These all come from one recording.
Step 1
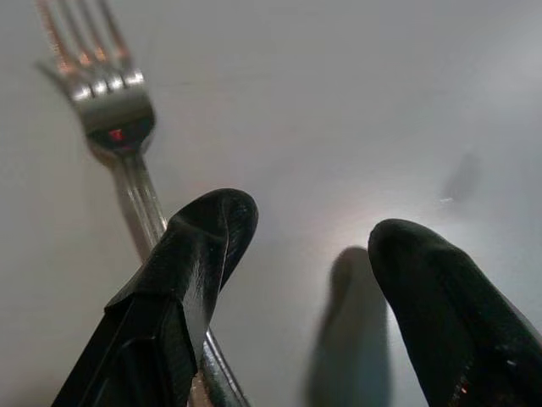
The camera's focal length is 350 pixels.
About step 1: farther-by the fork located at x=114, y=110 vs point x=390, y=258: 2 cm
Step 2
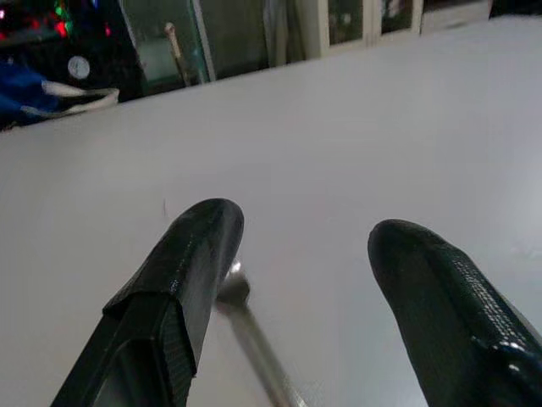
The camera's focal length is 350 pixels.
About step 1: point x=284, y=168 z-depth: 12 cm
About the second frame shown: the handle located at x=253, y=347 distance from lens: 17 cm
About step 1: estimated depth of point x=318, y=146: 13 cm
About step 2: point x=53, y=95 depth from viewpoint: 74 cm
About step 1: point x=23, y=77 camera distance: 12 cm
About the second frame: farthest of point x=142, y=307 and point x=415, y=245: point x=415, y=245
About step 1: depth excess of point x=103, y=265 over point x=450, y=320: 3 cm
